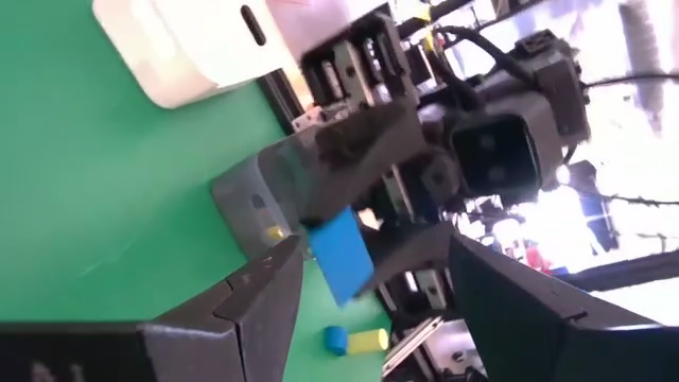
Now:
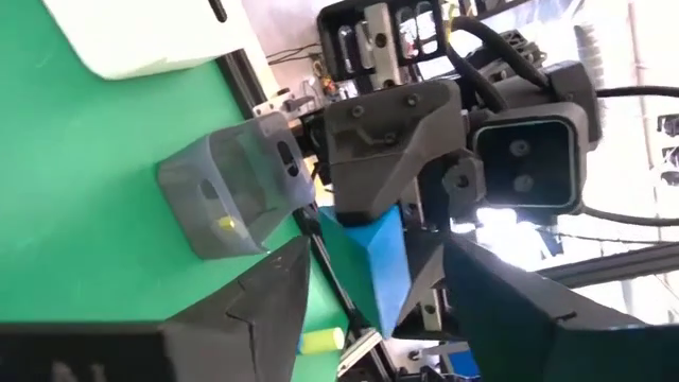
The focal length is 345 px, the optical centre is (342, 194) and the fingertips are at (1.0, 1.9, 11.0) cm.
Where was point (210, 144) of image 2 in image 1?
[259, 161]
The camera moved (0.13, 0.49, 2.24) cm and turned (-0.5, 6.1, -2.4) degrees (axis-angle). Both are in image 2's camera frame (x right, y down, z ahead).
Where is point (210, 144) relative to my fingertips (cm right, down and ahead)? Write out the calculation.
In image 1: (259, 161)
Lens distortion: small
Without the rotation = (259, 161) rotated by (0.5, -6.1, 2.4) degrees = (220, 153)
Parallax in x = 220 - 210 = 10 px
Pixels from centre = 220 - 342 = -122 px
Depth = (focal length × move right - pixels from centre × move ahead) / parallax = (345 × 0.13 - (-122) × 2.24) / 10 = (44.85 - (-273.28)) / 10 = 318.13 / 10 = 31.8 cm
Right of the camera = (x - centre x) × depth / focal length = (210 - 342) × 31.8 / 345 = -12.2 cm
Down from the camera = (y - centre y) × depth / focal length = (144 - 194) × 31.8 / 345 = -4.6 cm
From the fingertips = (right, down, depth) - fingertips = (-12.2, -4.6, 31.8) - (1.0, 1.9, 11.0) = (-13.2, -6.5, 20.8) cm
Between the fingers? no
